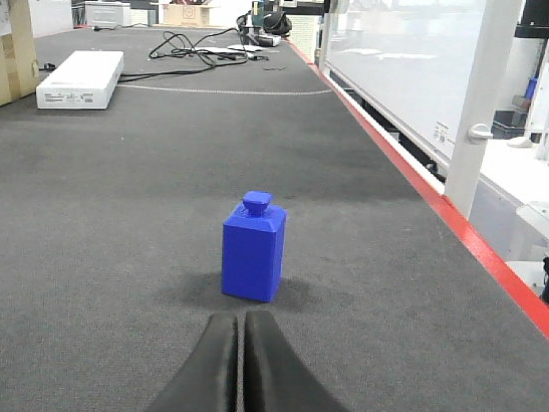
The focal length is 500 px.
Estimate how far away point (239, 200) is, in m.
0.64
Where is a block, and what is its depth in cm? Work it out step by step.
Position in the image: (255, 248)
Endpoints: (248, 298), (257, 191)
Size in the image = √((257 - 248)² + (298 - 191)²) = 107 px
Physical size ≈ 9.3 cm
Distance = focal length × physical size / size in the image = 500 × 9.3 / 107 = 43.5 cm
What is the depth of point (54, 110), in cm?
104.5
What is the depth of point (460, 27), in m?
0.69
